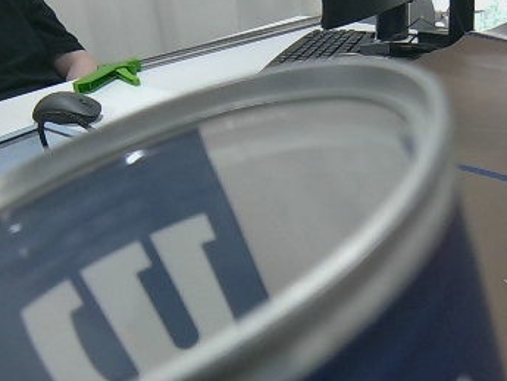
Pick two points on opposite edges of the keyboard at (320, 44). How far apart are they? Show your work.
Real span ~ 17.4 cm
Edge pixels: (285, 49), (372, 37)
Span in pixels = sqrt((372 - 285)**2 + (49 - 37)**2) = 88 px
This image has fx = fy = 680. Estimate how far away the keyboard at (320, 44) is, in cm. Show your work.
Depth = focal length * real span / span in pixels = 680 * 17.4 / 88 = 134.5 cm
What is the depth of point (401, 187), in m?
0.13
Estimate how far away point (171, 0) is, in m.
2.40
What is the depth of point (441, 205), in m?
0.14
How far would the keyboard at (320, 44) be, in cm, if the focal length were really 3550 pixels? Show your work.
Depth = focal length * real span / span in pixels = 3550 * 17.4 / 88 = 701.9 cm
